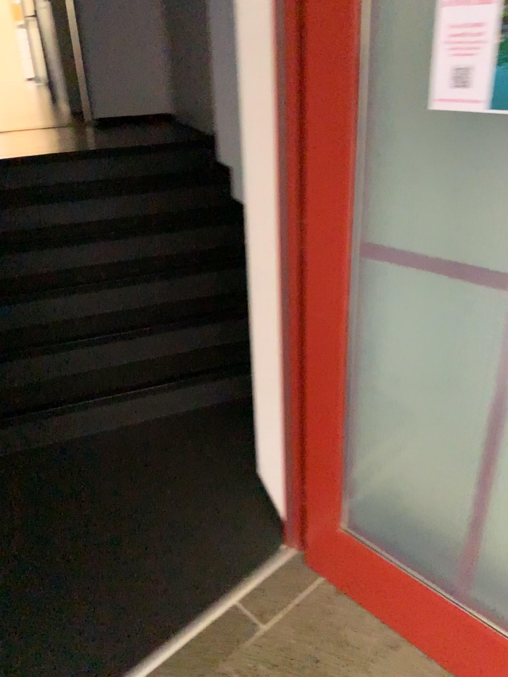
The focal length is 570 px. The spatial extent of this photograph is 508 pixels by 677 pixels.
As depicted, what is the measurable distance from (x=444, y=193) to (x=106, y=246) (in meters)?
2.11

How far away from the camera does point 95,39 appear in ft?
13.7

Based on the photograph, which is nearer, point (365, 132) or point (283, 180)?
point (365, 132)

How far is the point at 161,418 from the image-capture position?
261 cm

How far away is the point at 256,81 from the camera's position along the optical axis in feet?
4.93

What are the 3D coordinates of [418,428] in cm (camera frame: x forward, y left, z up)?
(140, -41, -24)

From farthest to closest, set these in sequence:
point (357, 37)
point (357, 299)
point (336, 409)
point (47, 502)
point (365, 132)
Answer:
1. point (47, 502)
2. point (336, 409)
3. point (357, 299)
4. point (365, 132)
5. point (357, 37)

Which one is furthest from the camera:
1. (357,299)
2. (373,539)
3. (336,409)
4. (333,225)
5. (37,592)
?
(37,592)

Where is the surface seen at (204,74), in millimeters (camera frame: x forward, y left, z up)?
(3756, 326, 1704)

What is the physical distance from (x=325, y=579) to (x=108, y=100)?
12.6ft

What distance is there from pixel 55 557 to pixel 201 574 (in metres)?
0.51

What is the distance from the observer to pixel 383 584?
1.61 meters

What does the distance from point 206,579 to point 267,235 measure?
111cm

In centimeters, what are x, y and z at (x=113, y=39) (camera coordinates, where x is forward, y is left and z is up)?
(422, 103, 217)

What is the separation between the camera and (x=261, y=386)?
2.02m

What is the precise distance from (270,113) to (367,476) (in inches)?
40.0

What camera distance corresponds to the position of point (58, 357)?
2668mm

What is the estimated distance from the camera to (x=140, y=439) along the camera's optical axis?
2498 mm

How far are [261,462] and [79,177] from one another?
82.0 inches

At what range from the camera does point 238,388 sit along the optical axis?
106 inches

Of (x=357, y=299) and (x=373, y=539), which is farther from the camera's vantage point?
(x=373, y=539)

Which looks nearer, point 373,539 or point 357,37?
point 357,37

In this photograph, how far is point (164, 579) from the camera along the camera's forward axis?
1830 mm
